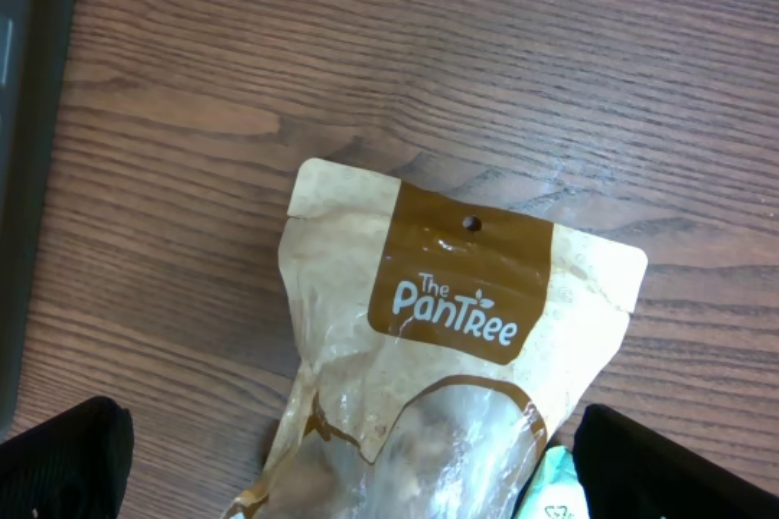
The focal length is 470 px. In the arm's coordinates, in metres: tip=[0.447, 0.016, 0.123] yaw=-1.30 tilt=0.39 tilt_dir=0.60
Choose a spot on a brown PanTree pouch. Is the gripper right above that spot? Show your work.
Brown PanTree pouch: pixel (463, 302)
Where the gripper would land: (376, 328)
Offset right in the picture ≈ 0.034 m
Offset up in the picture ≈ 0.009 m
Picture right, in the arm's axes = (cos(yaw), sin(yaw)) = (cos(-1.30), sin(-1.30)) = (0.267, -0.964)
Picture up, in the arm's axes = (-sin(yaw), cos(yaw)) = (0.964, 0.267)
Move = offset right · picture right + offset up · picture up = 0.034 · (0.267, -0.964) + 0.009 · (0.964, 0.267) = (0.018, -0.030) m
New position = tip + move = (0.447, 0.016) + (0.018, -0.030) = (0.465, -0.014) m
Distance to move = √(0.018² + (-0.030)²) = 0.035 m
Lined up (within 0.02 m)? 0.035 ≥ 0.02, so no
